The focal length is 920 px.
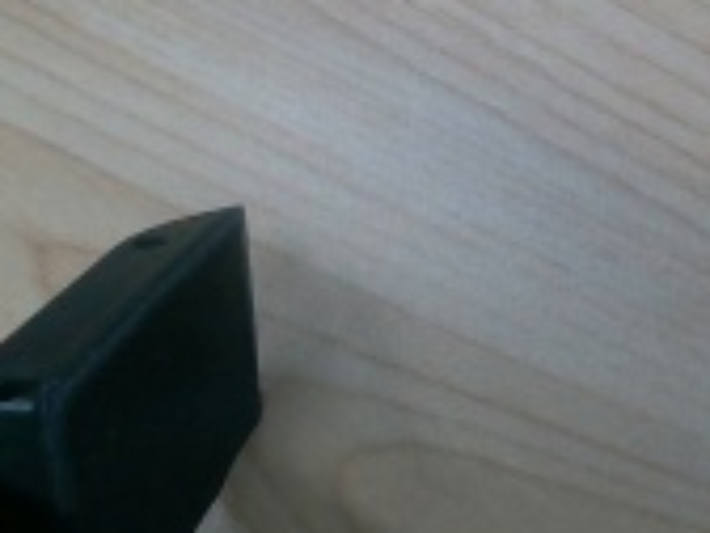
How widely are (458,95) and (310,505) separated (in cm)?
5.5

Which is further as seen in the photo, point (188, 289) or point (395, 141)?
point (395, 141)

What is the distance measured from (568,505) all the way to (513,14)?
67mm

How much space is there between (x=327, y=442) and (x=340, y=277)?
0.02 m

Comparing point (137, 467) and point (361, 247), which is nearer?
point (137, 467)

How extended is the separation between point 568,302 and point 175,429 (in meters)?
0.05

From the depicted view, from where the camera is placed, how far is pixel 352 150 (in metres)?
0.12

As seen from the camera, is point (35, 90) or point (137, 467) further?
point (35, 90)

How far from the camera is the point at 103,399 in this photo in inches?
2.72

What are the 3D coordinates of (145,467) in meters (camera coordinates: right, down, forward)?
(-0.015, 0.015, 0.075)

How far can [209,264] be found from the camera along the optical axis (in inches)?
3.30

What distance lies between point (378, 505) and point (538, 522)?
1.7cm

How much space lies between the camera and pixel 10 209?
125 millimetres

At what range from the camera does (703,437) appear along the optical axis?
9.7cm

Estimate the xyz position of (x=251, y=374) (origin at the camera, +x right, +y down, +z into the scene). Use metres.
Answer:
(-0.011, 0.012, 0.103)

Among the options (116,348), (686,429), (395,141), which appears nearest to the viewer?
(116,348)

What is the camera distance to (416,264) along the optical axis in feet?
0.37

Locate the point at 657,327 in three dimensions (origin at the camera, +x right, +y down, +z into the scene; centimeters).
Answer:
(3.5, 0.7, 10.3)

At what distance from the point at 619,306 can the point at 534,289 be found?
0.01m

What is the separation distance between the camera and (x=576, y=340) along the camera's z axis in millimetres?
104

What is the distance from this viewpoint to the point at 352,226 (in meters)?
0.12

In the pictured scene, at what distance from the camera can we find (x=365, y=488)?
0.10m

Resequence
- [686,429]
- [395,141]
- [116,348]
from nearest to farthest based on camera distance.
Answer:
[116,348] < [686,429] < [395,141]
